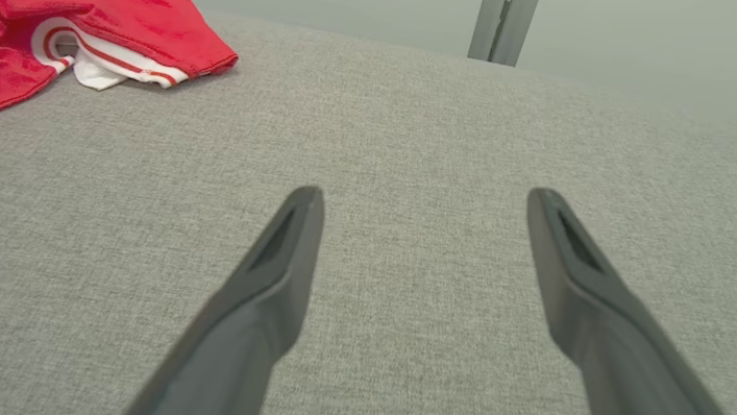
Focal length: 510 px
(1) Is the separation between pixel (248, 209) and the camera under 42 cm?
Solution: yes
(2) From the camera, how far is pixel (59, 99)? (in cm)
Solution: Roughly 29.2 cm from the viewpoint.
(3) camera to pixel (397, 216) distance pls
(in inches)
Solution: I'd estimate 10.0 in.
